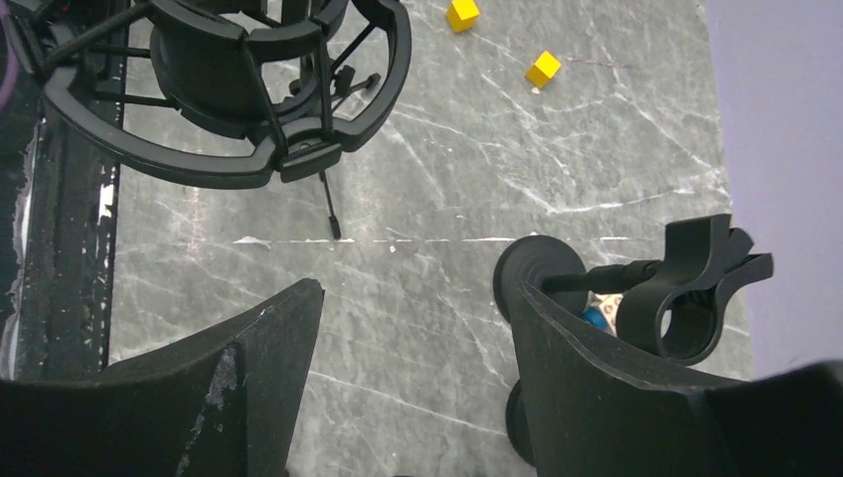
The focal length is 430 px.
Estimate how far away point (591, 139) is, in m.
0.52
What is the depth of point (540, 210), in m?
0.49
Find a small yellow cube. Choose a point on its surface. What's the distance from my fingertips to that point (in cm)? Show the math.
Where the fingertips would meet: pixel (412, 290), depth: about 14.9 cm
Small yellow cube: pixel (546, 67), depth: about 49.3 cm
Forward = object depth - fingertip depth = 49.3 - 14.9 = 34.4 cm
Right of the fingertips: about 14.0 cm
Down from the fingertips: about -21.3 cm
Distance = sqrt(forward^2 + right^2 + down^2) = sqrt(34.4^2 + 14.0^2 + (-21.3)^2) = 42.8 cm
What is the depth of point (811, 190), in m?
0.48
